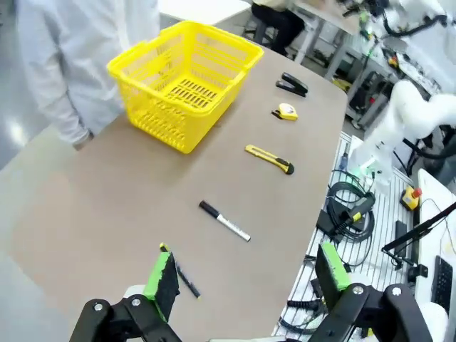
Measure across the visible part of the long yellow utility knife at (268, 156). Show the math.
Actual span ≈ 14.5 cm
Endpoints: (248, 145), (294, 171)
Apparent span = √((294 − 248)² + (171 − 145)²) = 53 px
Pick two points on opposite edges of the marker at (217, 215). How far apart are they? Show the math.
Actual span ≈ 13.9 cm
Endpoints: (200, 202), (249, 240)
Apparent span = √((249 − 200)² + (240 − 202)²) = 62 px
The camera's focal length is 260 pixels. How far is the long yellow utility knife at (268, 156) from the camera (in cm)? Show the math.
Depth = focal length × actual span ÷ apparent span = 260 × 14.5 ÷ 53 = 71.1 cm
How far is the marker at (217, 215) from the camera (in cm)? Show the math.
Depth = focal length × actual span ÷ apparent span = 260 × 13.9 ÷ 62 = 58.3 cm
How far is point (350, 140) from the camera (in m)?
1.050
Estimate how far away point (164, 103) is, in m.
0.490
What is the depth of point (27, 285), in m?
1.062
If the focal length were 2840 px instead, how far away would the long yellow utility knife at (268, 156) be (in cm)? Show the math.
Depth = focal length × actual span ÷ apparent span = 2840 × 14.5 ÷ 53 = 777.0 cm
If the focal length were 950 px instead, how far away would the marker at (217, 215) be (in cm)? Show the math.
Depth = focal length × actual span ÷ apparent span = 950 × 13.9 ÷ 62 = 213.0 cm
